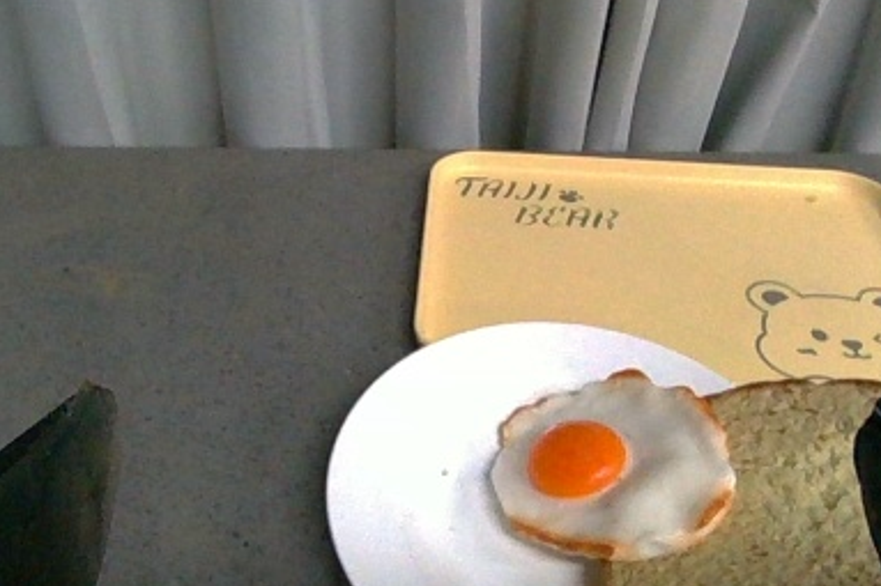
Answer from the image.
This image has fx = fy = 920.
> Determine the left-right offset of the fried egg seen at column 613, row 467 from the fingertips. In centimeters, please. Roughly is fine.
8cm to the right.
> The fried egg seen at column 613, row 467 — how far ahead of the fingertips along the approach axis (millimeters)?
194mm.
